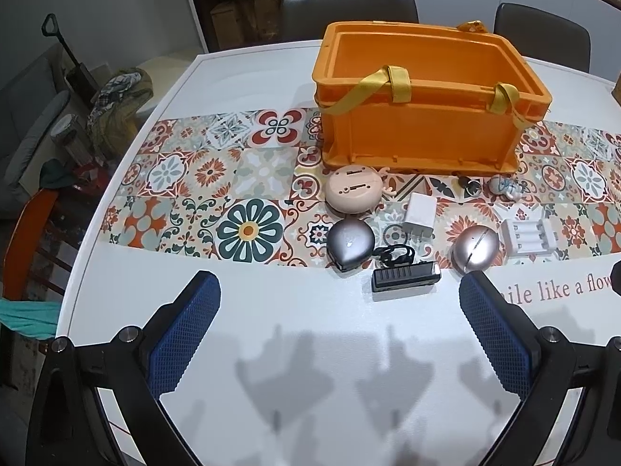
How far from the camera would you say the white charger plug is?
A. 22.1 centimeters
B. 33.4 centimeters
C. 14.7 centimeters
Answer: B
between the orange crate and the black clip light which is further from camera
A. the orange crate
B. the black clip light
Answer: A
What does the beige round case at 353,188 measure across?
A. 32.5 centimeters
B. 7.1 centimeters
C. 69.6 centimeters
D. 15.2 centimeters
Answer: B
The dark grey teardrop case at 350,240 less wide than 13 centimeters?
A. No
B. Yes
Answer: B
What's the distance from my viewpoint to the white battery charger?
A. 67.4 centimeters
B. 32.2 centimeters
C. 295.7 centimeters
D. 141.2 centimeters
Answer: B
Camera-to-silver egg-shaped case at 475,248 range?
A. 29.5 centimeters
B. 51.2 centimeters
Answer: A
